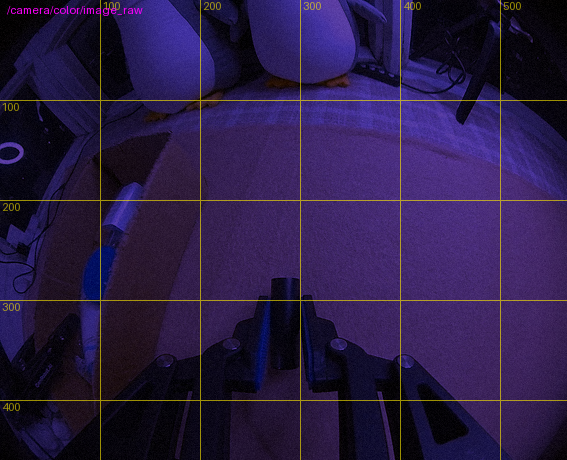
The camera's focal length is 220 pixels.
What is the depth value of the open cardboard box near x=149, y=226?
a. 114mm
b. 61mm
a
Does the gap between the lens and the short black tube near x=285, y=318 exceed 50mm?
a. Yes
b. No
a
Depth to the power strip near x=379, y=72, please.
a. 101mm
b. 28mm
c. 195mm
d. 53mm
c
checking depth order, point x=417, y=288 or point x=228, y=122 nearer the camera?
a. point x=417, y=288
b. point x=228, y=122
a
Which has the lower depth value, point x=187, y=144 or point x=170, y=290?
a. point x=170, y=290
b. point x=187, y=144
a
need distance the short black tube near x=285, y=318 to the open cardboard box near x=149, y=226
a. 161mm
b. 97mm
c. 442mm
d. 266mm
b
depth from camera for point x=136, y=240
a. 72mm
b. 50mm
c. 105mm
c
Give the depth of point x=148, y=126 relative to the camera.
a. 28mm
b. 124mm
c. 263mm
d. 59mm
c
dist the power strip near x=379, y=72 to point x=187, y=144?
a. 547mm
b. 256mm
b
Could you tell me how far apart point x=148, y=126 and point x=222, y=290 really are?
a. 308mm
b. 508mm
a
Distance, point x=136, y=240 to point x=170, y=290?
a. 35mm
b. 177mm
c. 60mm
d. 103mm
c
